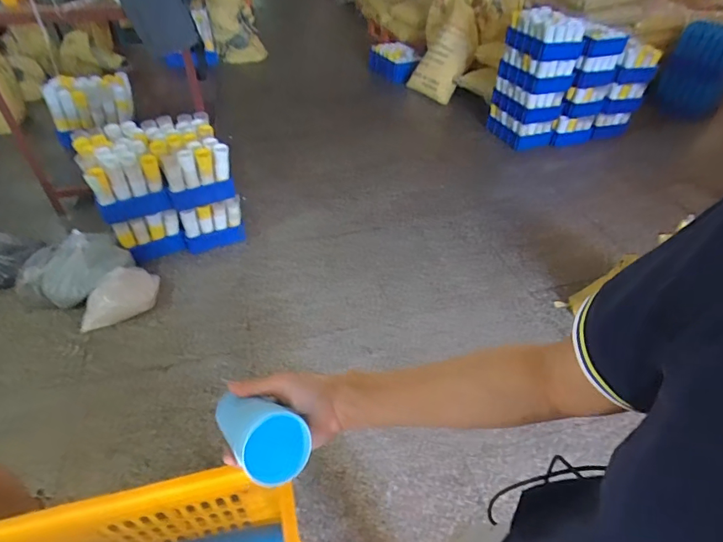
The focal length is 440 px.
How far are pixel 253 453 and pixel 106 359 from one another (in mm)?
1379

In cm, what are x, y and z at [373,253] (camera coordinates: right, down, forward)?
(5.2, -8.0, 197.8)

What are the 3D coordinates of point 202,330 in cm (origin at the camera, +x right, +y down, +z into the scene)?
(-59.2, 22.4, 163.7)

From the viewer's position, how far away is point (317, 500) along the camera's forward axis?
1.239 meters

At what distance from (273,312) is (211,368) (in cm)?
31.5

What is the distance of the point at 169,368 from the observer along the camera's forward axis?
4.962 feet

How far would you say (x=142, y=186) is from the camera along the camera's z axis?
5.485 ft

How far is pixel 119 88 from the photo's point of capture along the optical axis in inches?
81.38

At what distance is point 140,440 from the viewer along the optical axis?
132.1 centimetres

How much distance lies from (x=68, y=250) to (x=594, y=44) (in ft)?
8.269

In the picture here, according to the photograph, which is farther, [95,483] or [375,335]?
[375,335]

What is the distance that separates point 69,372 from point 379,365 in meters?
1.030

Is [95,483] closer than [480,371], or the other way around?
[480,371]

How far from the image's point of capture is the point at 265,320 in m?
1.691

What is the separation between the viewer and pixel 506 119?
8.247 feet

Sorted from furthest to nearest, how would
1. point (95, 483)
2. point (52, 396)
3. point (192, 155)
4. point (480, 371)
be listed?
point (192, 155), point (52, 396), point (95, 483), point (480, 371)

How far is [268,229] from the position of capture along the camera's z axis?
198.3 cm

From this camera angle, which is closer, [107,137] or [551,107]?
[107,137]

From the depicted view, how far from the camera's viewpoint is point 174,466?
1.279m

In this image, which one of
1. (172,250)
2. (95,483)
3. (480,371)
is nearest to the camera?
(480,371)

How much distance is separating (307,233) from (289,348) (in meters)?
0.618

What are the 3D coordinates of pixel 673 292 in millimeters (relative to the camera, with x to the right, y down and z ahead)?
(178, 12, 250)

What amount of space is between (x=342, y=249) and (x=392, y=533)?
1140 millimetres
